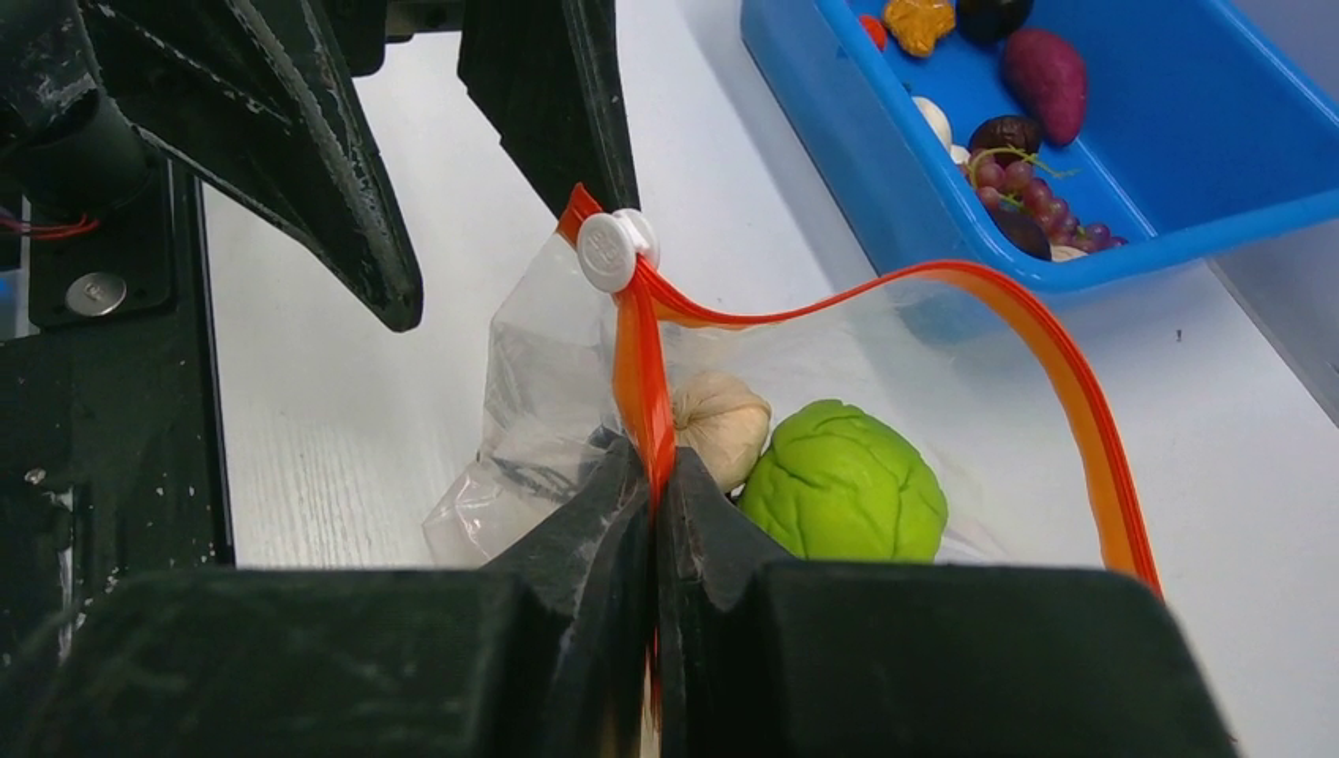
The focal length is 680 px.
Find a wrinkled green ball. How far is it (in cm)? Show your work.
Position in the image: (843, 496)
Opposite edges: (768, 448), (939, 544)
Span in pixels = √((939 − 768)² + (544 − 448)²) = 196 px
Real span ≈ 6.1 cm
Distance from the camera = focal length × real span ÷ span in pixels = 680 × 6.1 ÷ 196 = 21.2 cm
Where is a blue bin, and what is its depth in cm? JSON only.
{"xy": [1202, 157], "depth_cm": 49.1}
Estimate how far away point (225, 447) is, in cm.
36.3
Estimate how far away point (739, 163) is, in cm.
50.5
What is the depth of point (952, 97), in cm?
56.8
